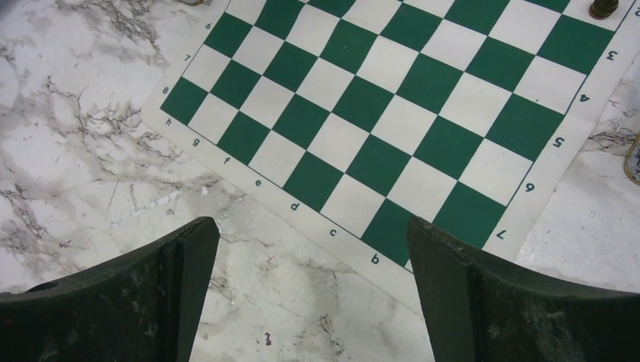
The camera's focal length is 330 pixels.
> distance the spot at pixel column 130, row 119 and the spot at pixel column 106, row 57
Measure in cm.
8.2 centimetres.
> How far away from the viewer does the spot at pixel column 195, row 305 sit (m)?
0.125 metres.
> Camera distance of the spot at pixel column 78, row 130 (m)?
0.329 metres.
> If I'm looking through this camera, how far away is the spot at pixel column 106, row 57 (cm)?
33.8 centimetres.
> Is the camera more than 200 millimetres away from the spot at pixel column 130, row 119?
Yep.
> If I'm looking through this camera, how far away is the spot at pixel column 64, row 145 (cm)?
33.0 centimetres.
